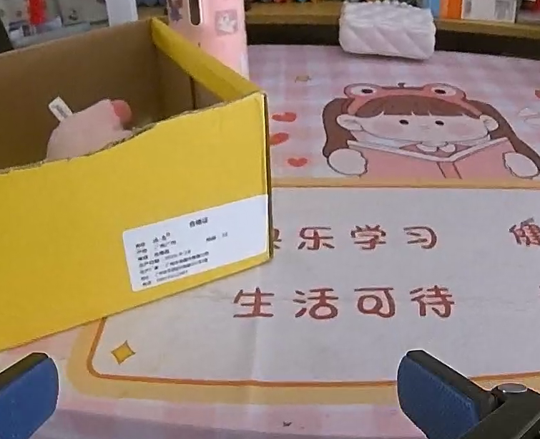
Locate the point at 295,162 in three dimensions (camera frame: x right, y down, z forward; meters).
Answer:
(0.022, -0.048, 0.449)

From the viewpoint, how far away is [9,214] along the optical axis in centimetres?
23.7

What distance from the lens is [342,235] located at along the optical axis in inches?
14.36

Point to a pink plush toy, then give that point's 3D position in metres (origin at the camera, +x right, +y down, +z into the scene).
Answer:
[91, 132], at (-0.121, -0.060, 0.348)

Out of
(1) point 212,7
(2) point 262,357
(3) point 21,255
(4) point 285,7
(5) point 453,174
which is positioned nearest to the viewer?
(3) point 21,255

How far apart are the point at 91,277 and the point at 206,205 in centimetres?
7.5

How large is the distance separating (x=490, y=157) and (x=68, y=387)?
387 mm

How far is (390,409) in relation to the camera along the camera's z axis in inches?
9.84

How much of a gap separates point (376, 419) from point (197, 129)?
17.0 cm

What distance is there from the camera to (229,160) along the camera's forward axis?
0.941 ft

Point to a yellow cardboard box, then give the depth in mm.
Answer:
[56, 242], 258 mm

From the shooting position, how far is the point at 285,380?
26.7cm

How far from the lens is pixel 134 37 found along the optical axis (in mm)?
423

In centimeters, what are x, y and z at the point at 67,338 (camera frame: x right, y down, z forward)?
(-11.7, 6.9, 29.0)

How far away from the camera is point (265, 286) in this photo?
1.070ft

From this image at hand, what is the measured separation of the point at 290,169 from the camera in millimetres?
437

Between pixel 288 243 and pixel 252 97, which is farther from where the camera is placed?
pixel 288 243

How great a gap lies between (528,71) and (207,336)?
577mm

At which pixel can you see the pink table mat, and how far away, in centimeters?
(442,263), 33.8 centimeters

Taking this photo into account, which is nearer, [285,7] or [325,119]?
[325,119]
